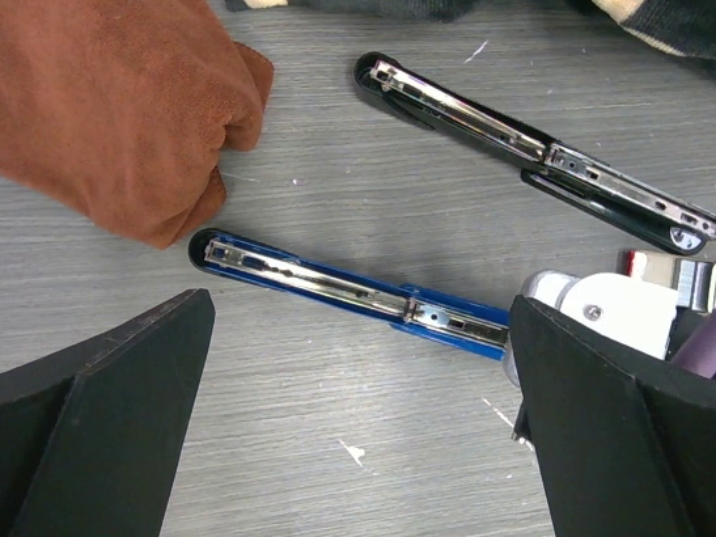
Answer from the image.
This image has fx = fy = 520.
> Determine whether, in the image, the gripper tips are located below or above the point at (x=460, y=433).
Above.
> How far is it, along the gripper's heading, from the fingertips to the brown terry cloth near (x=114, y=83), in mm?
142 mm.
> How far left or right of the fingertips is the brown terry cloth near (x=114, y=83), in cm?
Left: 12.5 cm.
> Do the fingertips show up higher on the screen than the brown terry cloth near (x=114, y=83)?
No.
